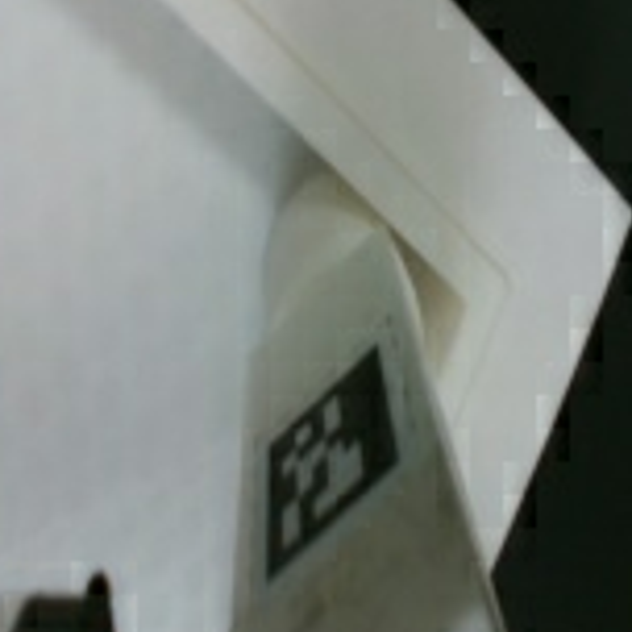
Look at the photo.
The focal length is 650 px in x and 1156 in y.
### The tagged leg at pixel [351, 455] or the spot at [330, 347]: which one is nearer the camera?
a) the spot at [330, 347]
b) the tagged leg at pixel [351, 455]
b

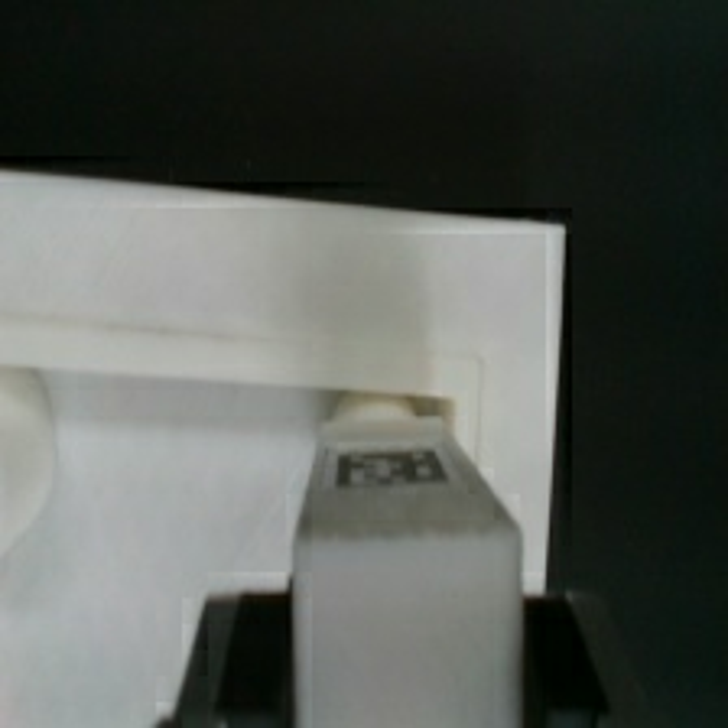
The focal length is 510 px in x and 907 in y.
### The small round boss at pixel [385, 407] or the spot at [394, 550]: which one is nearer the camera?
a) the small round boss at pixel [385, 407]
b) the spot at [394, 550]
b

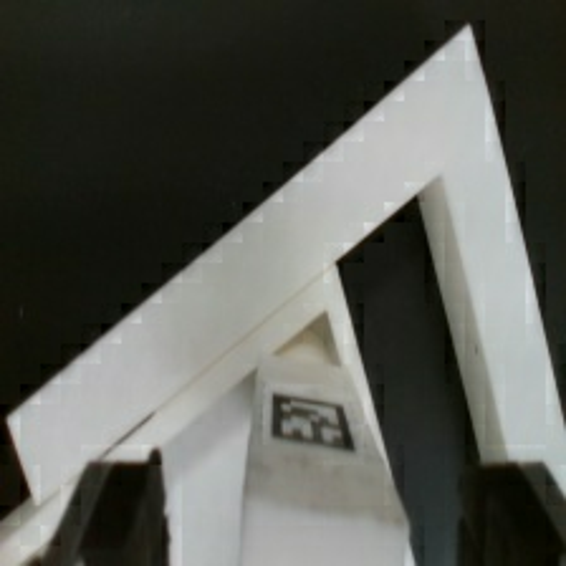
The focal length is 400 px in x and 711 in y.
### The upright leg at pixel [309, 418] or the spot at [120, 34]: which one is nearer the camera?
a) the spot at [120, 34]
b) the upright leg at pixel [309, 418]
b

